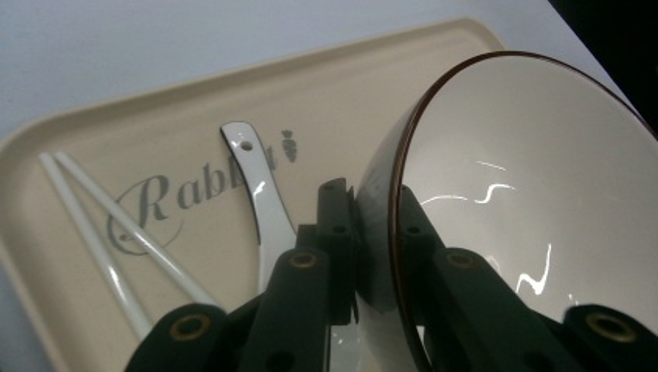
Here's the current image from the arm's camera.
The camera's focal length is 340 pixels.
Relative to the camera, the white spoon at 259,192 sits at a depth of 161 mm.
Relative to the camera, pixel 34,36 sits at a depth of 159 mm.
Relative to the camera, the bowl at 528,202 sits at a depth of 123 mm.
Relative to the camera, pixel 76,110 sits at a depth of 143 mm.
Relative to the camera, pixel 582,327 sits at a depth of 55 mm.
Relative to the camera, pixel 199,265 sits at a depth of 150 mm.
